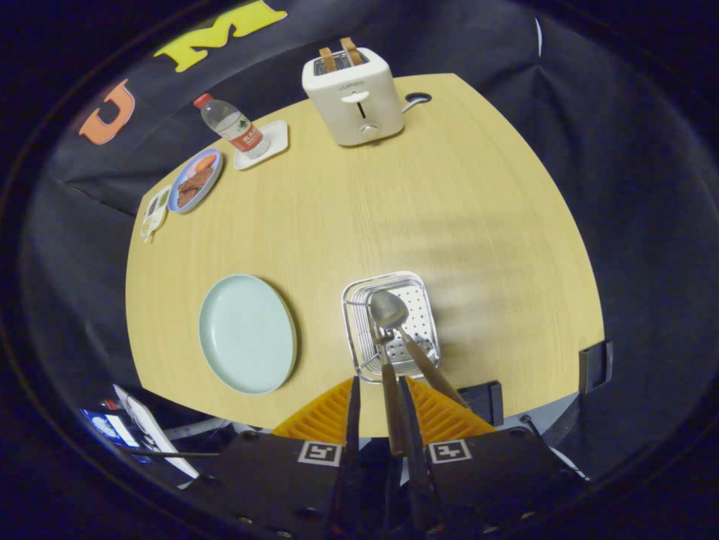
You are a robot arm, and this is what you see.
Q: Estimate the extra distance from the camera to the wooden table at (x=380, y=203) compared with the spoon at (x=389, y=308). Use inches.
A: 3.0
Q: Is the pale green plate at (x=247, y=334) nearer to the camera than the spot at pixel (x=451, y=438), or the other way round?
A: spot at pixel (x=451, y=438)
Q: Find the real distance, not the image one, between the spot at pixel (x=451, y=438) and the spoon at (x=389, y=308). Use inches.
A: 7.7
